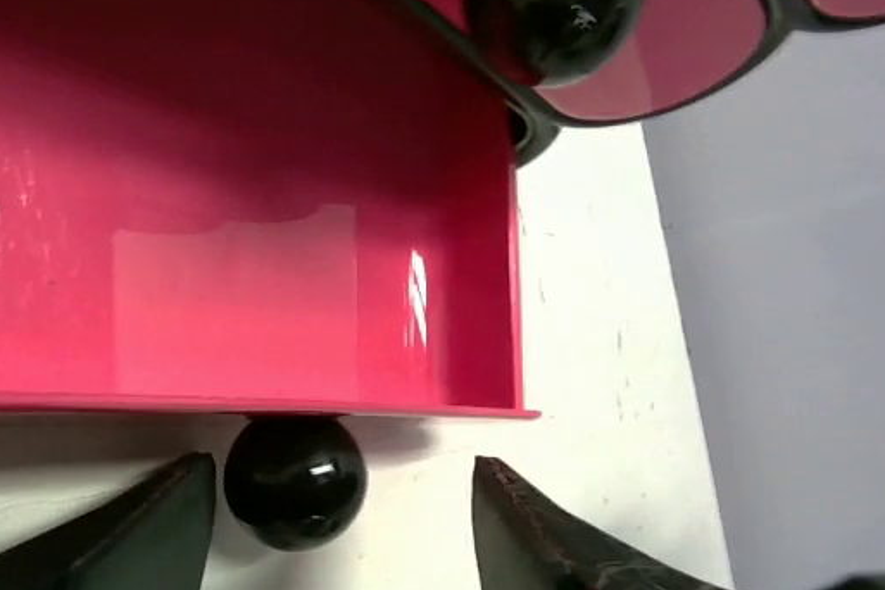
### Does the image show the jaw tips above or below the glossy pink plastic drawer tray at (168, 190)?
Below.

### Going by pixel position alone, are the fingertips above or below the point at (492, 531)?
Above.

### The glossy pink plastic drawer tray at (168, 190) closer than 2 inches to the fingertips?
No.

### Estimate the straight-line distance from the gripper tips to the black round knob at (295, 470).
Around 16 millimetres.

